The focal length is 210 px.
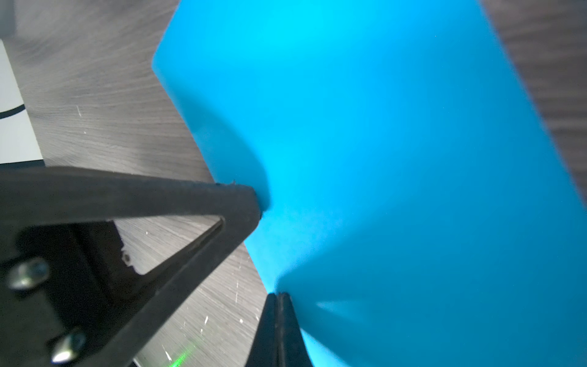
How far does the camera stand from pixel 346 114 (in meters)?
0.06

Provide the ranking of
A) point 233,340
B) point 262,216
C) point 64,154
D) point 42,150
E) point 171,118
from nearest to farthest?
point 262,216 < point 171,118 < point 233,340 < point 64,154 < point 42,150

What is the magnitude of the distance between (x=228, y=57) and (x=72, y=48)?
6.78 inches

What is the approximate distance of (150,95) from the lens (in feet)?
0.37

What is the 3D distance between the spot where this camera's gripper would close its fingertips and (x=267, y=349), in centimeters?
3.2

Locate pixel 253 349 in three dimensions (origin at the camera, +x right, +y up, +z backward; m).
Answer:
(-0.009, -0.048, -0.063)

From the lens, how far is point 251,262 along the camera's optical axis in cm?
10.3

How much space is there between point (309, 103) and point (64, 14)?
0.21 meters

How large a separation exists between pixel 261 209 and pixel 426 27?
0.07 meters

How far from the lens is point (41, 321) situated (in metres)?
0.05

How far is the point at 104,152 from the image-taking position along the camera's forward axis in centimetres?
17.1

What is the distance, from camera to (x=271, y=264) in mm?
92

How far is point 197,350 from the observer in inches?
6.64

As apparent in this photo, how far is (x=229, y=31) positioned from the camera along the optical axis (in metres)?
0.07

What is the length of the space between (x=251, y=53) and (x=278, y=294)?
88 millimetres

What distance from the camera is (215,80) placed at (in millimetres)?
77

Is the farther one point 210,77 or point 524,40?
point 210,77

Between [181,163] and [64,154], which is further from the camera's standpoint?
[64,154]

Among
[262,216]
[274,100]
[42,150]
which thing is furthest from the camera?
[42,150]

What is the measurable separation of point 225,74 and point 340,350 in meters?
0.11

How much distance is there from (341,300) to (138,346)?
0.07 m

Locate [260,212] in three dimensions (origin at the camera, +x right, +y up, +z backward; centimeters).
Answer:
(-0.9, -1.1, -8.5)

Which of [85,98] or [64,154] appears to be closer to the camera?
[85,98]

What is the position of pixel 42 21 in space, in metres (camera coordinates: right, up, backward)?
(-0.204, 0.131, -0.174)

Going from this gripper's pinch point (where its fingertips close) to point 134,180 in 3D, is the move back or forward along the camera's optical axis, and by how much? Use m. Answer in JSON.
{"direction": "back", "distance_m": 0.036}

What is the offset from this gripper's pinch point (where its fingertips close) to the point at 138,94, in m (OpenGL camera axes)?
(-0.082, 0.100, -0.025)

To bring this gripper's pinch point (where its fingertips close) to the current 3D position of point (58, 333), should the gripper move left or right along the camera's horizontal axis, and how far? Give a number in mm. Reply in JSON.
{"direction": "left", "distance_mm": 58}
